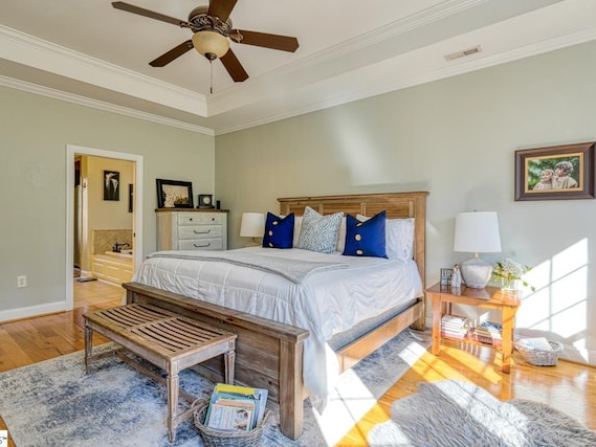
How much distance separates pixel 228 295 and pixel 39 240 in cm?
294

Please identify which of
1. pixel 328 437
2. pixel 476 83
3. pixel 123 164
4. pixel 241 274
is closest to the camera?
pixel 328 437

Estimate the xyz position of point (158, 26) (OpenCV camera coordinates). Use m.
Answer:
(-1.23, -1.73, 2.95)

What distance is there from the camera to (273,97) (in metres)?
3.96

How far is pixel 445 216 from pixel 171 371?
2754 mm

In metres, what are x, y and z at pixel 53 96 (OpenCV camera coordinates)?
(-2.79, -1.45, 3.80)

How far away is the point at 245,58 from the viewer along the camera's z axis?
3519mm

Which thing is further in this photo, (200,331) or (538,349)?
(538,349)

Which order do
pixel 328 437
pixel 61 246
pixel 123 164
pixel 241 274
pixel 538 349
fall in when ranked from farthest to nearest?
pixel 123 164 > pixel 61 246 > pixel 538 349 > pixel 241 274 > pixel 328 437

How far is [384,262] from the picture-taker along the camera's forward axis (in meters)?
2.89

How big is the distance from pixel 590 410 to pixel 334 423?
1.50m

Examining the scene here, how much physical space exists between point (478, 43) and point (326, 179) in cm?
203

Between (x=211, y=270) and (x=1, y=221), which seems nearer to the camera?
(x=211, y=270)

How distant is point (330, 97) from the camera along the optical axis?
3.99 meters

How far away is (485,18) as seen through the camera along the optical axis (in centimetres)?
251

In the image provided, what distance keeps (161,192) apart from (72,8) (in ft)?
8.24

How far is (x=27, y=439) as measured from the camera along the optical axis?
1.65 m

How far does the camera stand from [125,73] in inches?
150

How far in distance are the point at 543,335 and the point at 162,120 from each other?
506cm

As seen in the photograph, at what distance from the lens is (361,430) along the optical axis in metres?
1.78

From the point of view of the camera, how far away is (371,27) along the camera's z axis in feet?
9.73

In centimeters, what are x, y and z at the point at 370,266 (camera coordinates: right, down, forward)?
(55, 33, 261)

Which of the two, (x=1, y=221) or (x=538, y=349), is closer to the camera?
(x=538, y=349)
